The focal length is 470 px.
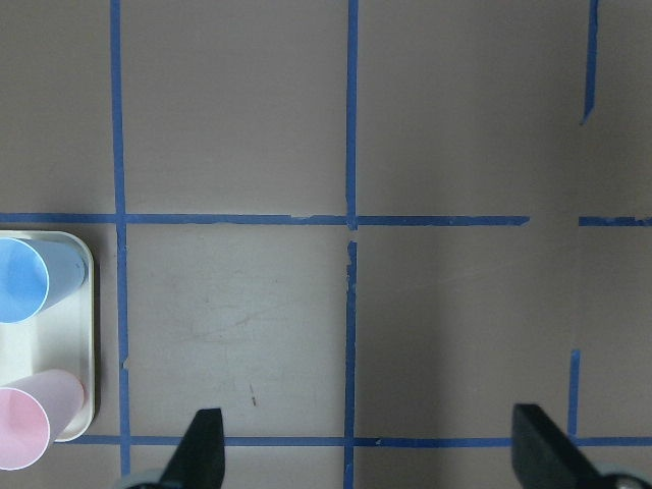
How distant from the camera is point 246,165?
484 mm

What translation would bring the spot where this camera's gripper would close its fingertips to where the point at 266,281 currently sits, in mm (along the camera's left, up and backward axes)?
(79, 19, -333)

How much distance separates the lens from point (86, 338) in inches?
19.47

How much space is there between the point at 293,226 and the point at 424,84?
7.75 inches

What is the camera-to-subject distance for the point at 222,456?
14.5cm

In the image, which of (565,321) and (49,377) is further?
(565,321)

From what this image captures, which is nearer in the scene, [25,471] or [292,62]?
[292,62]

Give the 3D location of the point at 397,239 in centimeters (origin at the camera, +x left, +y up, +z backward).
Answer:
(-7.0, 0.4, -49.1)

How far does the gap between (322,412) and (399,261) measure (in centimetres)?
18.2

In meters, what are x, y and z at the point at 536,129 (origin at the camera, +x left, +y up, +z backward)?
(-0.211, 0.117, -0.483)

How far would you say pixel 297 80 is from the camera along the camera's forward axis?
0.48 m

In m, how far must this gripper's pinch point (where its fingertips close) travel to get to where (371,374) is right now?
0.35

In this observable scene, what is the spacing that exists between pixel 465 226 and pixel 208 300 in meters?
0.28

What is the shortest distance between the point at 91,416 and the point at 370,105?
1.422 ft

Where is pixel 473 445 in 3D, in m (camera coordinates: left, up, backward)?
(-0.154, -0.218, -0.509)

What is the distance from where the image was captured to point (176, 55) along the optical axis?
18.70 inches

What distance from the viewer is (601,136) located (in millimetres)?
484

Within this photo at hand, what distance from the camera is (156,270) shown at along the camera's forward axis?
492 mm

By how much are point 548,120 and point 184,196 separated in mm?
381

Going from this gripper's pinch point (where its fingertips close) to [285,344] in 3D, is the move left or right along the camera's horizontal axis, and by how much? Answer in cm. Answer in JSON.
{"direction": "left", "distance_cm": 5.9}

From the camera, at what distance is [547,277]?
49.5 cm

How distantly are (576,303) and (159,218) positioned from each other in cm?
44.6

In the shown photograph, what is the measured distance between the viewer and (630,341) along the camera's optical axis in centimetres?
50.2

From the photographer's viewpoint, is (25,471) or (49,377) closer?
(49,377)

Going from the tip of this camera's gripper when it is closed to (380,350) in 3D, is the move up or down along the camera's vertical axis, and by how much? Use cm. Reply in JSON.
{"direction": "down", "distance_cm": 5.5}
